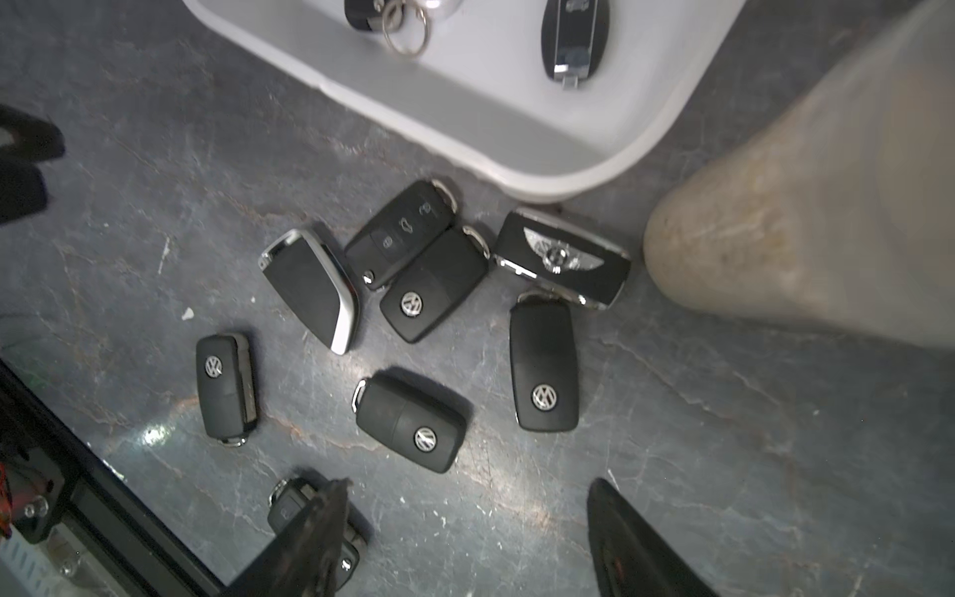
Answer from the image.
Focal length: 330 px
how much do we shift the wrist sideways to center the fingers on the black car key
Should be 3 centimeters left.
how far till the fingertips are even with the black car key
I'd say 8 centimeters.
